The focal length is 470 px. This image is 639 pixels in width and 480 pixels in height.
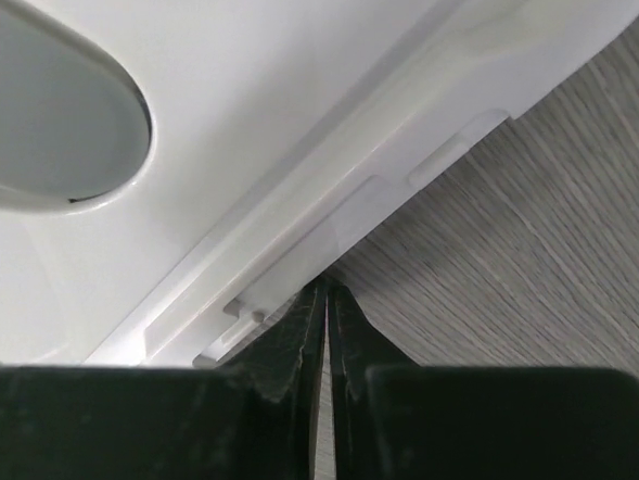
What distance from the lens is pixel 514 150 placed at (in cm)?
12.1

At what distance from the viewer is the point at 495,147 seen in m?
0.12

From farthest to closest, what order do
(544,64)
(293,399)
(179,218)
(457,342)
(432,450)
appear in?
(457,342)
(179,218)
(544,64)
(293,399)
(432,450)

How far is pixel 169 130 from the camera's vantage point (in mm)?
112

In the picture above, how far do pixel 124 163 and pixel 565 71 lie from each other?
106 mm

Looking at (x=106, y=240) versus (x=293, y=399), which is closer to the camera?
(x=293, y=399)

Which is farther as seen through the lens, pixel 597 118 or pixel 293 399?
pixel 597 118

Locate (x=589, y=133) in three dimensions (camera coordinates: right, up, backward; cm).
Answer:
(7.1, 2.8, -12.0)

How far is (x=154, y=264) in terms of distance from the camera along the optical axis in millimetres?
136

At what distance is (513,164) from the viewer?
0.12 meters

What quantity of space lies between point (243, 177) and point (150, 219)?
0.03 meters

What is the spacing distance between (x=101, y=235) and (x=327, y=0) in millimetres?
83

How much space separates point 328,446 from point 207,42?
0.571 ft

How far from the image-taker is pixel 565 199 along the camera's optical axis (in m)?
0.13

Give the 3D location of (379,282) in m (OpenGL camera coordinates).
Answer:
(0.019, -0.013, -0.147)

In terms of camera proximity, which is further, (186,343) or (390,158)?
(186,343)

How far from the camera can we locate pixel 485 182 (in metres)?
0.13

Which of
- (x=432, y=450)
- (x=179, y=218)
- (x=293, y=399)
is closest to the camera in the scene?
(x=432, y=450)

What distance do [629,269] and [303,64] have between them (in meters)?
0.12

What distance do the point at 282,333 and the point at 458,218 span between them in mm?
65

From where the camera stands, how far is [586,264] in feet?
0.48

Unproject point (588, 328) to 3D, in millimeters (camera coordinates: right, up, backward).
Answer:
(97, -32, -165)

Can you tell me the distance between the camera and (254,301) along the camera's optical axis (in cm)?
13.5
